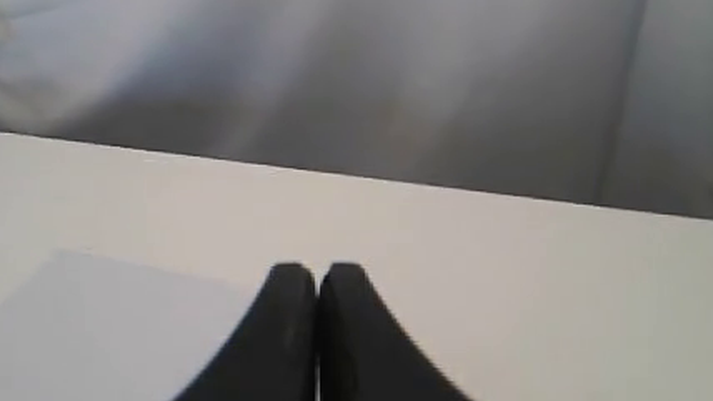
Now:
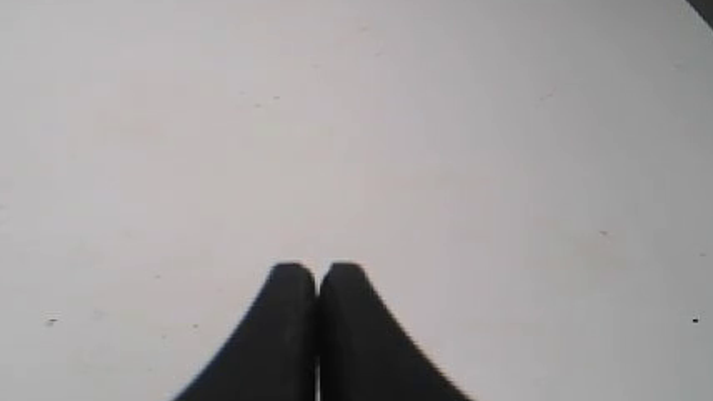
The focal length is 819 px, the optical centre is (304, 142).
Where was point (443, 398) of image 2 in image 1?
on the gripper
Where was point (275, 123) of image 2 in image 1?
out of view
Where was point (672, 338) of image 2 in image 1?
out of view
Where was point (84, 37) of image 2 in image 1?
[526, 300]
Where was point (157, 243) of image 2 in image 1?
out of view
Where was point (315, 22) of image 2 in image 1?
out of view
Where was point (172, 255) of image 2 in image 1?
out of view
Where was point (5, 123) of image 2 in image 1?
out of view
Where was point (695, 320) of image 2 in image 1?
out of view
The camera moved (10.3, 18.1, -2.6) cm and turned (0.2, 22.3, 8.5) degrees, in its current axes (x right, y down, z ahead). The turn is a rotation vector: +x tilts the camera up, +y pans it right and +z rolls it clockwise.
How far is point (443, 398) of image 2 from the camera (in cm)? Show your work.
Same point in image 1: it moves with the camera, so can't triangulate
Estimated depth ≈ 8.2 cm
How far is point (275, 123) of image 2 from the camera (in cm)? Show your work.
Same point in image 1: out of view, so can't triangulate
Estimated depth ≈ 49.3 cm
